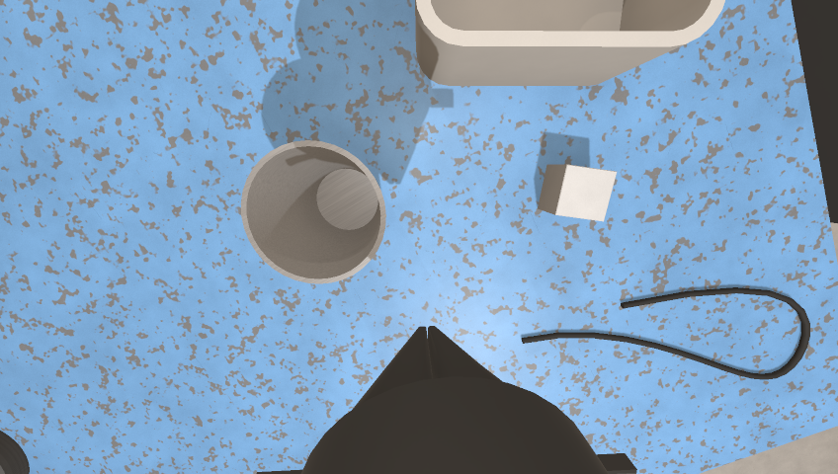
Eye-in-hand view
- am i left of the block at pixel (576, 192)
Answer yes or no.
= Yes.
- If the end effector should aim straight at the cup at pixel (313, 211), what in-plane move is needed, in cm? Just the number. Positive means right and down.
= (-8.2, -5.0)
- I need to point straight at the point at (88, 363). How much left/right, how much up/down, in cm? Just the number. Use signs: + is right and down.
= (-30.3, 9.3)
